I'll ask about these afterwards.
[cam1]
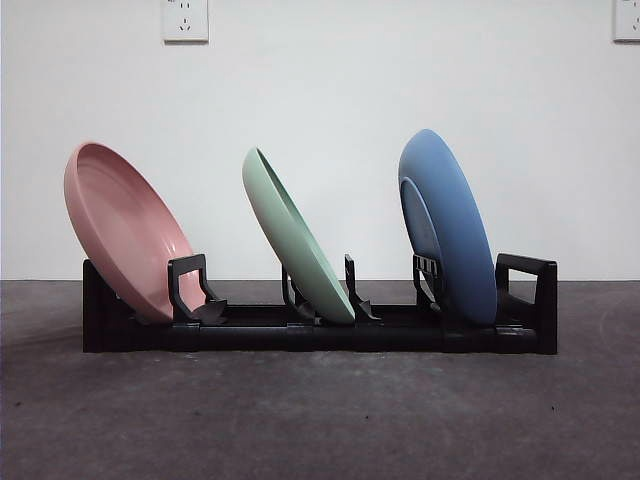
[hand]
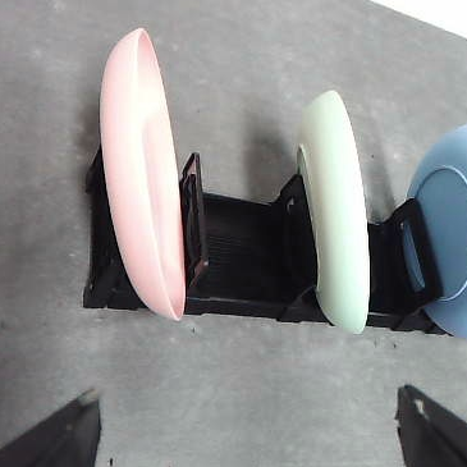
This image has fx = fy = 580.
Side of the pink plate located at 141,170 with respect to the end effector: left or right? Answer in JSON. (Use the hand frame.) {"answer": "left"}
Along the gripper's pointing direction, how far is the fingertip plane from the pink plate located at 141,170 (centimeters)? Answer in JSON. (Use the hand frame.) {"answer_cm": 21.3}
